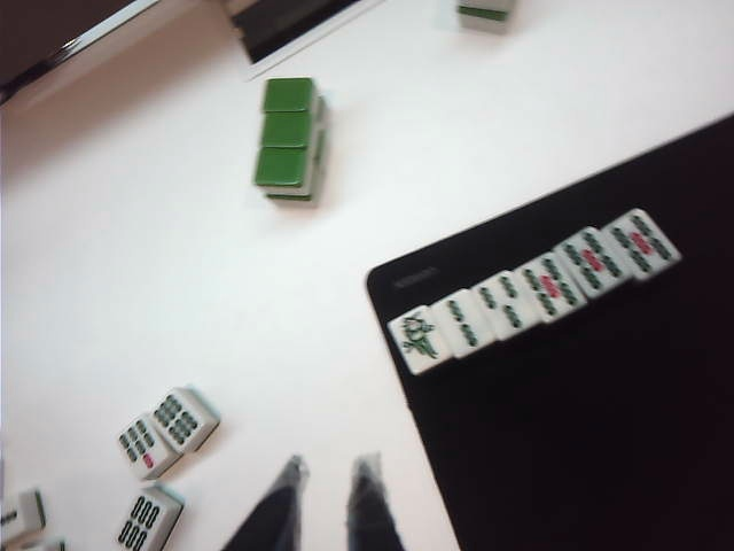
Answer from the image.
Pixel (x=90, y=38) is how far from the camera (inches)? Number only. 23.2
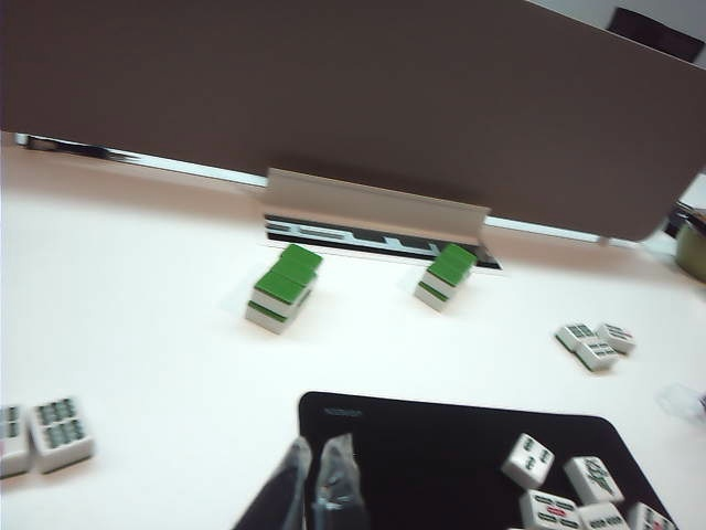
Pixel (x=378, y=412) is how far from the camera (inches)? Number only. 18.7
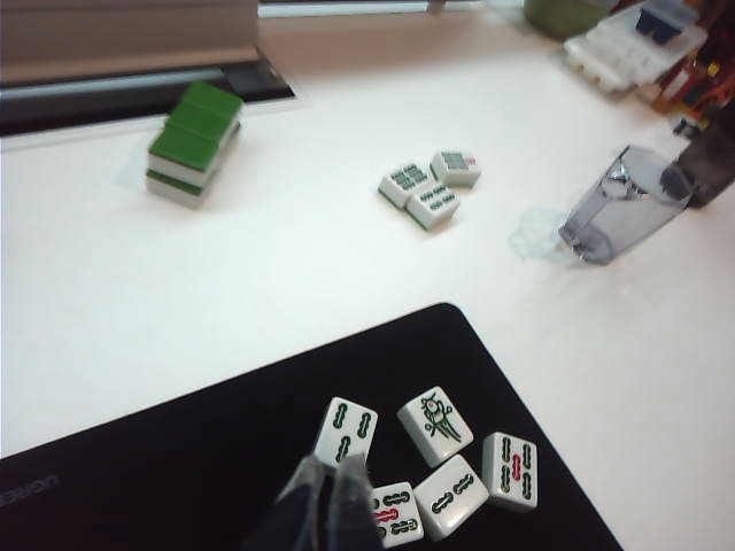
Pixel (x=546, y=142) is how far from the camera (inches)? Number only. 26.3
